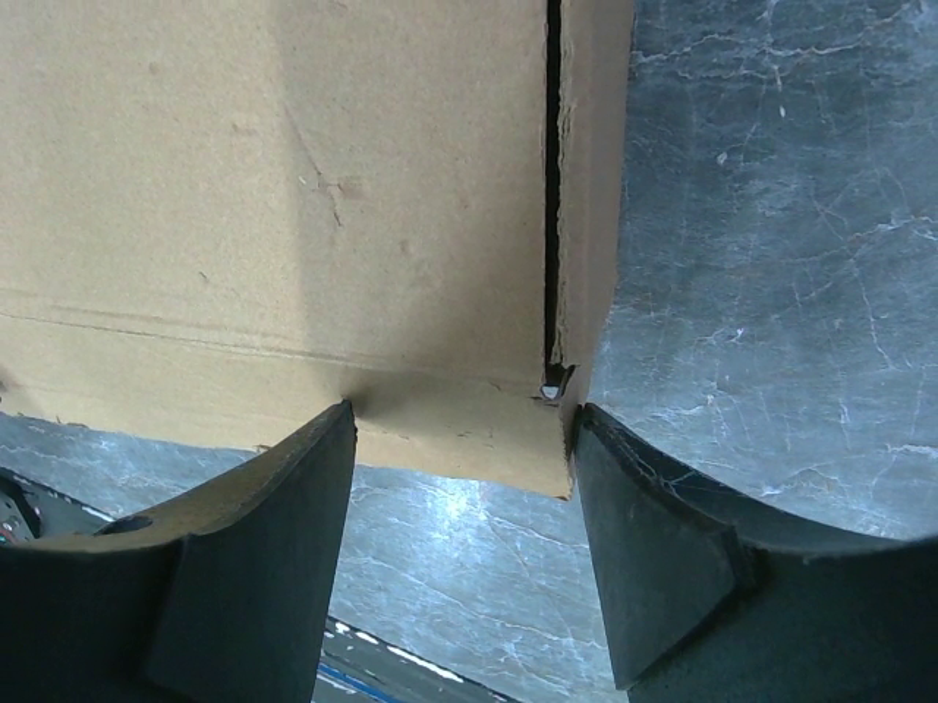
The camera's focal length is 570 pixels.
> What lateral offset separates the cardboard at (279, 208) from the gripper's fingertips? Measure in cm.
Estimate: 4 centimetres left.
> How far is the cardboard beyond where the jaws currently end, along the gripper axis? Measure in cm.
About 2 centimetres along the axis.
